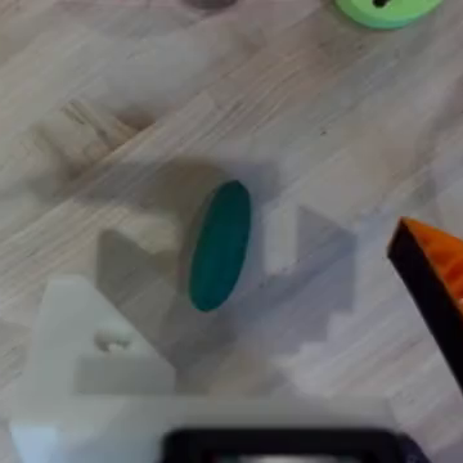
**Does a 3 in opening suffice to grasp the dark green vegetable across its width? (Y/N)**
Y

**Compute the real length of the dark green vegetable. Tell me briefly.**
The physical length of the dark green vegetable comes to roughly 3.6 in.

